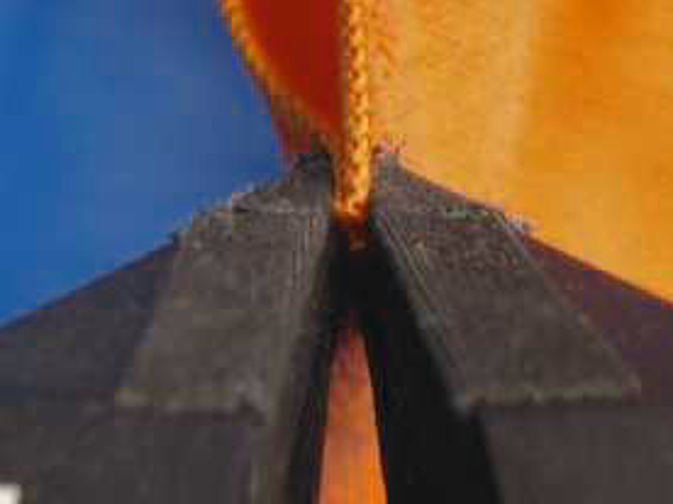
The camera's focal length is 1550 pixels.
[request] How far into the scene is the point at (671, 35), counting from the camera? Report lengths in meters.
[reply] about 0.259 meters
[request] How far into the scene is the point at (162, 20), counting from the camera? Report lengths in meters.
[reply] about 0.273 meters
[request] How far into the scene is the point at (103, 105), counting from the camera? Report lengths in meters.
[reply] about 0.270 meters
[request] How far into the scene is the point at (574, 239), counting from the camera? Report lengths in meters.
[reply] about 0.248 meters
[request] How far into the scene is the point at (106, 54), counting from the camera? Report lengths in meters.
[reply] about 0.273 meters
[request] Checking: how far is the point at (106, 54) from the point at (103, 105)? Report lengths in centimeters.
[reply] about 1.0 centimeters
